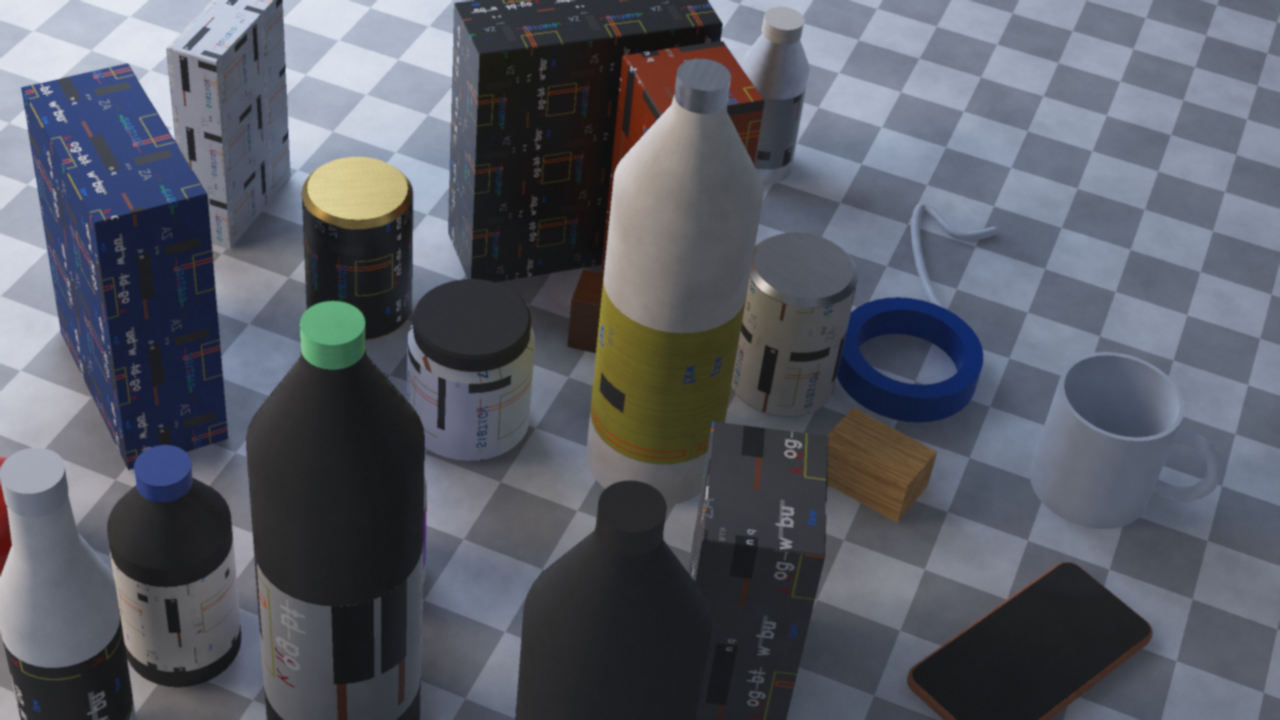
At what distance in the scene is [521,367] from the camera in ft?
4.039

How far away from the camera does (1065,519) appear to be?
1.284 meters

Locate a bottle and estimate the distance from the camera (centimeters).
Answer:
(338,531), 94.4 centimeters

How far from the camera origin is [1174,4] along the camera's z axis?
1753 millimetres

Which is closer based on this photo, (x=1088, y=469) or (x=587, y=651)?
(x=587, y=651)

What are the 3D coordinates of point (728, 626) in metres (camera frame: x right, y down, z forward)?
(0.049, 0.148, 1.076)

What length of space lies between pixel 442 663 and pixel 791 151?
54.2 centimetres

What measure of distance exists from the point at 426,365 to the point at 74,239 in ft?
0.743

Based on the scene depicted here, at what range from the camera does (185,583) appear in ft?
3.491

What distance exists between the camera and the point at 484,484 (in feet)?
4.135

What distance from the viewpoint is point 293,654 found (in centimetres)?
101.9

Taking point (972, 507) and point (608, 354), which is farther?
point (972, 507)

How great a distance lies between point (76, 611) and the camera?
973mm

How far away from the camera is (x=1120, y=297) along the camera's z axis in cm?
145.2

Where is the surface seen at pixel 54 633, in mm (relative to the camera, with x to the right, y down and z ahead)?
(-294, 137, 973)

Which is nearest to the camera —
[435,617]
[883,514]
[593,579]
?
[593,579]

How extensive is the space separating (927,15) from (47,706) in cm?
101.4

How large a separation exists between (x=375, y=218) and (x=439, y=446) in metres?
0.156
